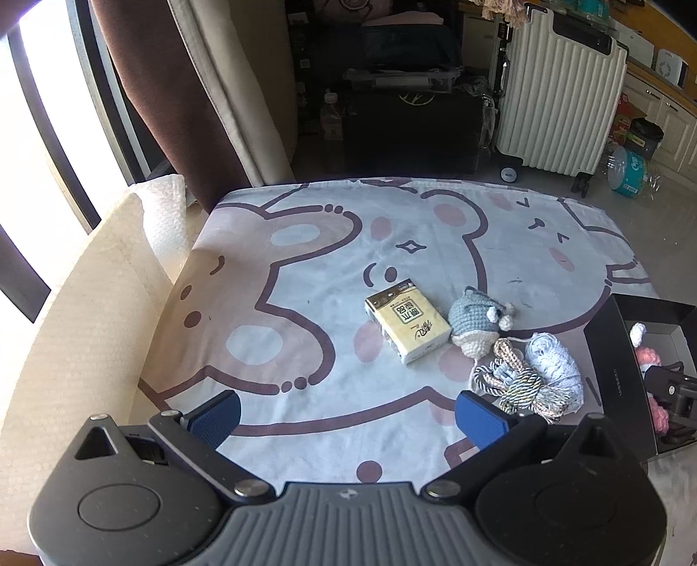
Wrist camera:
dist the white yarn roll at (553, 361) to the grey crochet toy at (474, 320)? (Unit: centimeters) around 8.7 centimeters
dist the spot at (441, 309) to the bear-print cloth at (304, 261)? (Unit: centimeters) around 17.4 centimeters
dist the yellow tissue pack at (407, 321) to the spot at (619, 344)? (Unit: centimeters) around 22.7 centimeters
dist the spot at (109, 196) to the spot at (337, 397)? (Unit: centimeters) around 45.0 centimeters
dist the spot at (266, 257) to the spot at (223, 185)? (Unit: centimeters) around 18.9 centimeters
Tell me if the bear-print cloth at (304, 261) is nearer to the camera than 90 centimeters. yes
